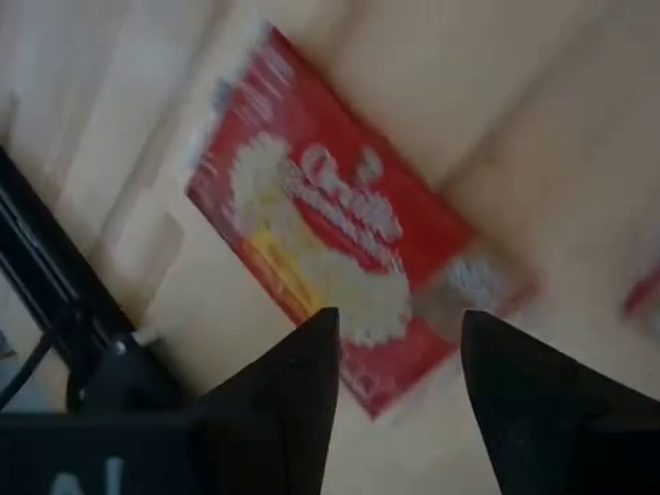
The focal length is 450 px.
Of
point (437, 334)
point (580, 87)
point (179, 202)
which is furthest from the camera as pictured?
point (179, 202)

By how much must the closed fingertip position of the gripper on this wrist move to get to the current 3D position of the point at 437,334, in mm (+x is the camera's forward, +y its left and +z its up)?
(104, -34, -22)

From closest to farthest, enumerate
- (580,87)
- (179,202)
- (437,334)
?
(580,87)
(437,334)
(179,202)

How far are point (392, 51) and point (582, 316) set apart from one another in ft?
0.473

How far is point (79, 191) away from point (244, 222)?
0.151m

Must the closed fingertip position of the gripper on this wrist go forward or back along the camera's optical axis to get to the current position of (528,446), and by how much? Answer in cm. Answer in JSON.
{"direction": "back", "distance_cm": 3.9}

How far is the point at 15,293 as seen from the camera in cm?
36.0

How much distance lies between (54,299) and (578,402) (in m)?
0.372

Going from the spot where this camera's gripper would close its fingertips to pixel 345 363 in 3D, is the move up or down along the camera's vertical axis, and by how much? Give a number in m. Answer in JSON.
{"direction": "down", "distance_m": 0.043}

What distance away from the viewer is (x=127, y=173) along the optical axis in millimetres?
303

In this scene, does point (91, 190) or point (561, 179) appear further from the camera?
point (91, 190)

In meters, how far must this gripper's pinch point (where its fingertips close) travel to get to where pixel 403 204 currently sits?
0.108

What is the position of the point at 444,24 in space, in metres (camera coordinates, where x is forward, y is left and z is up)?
(0.187, -0.049, 0.096)

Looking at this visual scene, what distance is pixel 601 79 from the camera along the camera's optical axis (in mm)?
162

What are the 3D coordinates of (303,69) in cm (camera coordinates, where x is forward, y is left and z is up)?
(21.7, 1.3, 8.6)

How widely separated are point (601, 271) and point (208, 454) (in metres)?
0.186

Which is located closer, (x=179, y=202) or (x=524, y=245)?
(x=524, y=245)

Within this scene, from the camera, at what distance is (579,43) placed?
0.537 feet

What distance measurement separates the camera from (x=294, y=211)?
0.784ft

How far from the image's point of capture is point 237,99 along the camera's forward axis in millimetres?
243

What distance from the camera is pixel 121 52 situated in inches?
11.21

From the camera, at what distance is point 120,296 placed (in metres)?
0.330

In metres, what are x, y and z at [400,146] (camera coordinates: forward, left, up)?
(0.206, -0.033, 0.047)

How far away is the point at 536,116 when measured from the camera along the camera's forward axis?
0.176 m

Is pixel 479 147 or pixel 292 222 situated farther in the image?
pixel 292 222

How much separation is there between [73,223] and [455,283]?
0.284 m
